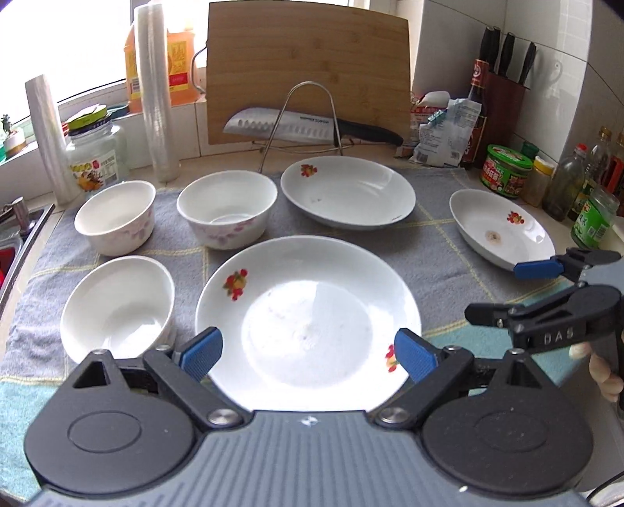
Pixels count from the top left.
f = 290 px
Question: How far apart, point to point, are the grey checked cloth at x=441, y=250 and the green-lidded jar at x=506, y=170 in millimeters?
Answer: 281 millimetres

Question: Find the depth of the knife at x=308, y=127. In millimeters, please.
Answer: 428 millimetres

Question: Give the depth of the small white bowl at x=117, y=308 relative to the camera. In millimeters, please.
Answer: 218 millimetres

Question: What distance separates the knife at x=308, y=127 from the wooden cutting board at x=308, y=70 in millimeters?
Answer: 98 millimetres

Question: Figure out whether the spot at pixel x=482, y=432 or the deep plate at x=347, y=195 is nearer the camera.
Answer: the spot at pixel x=482, y=432

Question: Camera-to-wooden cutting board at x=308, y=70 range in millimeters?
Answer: 398 millimetres

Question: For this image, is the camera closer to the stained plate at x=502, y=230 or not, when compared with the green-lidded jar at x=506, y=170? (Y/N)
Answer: Y

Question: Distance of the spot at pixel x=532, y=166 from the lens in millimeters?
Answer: 447 millimetres

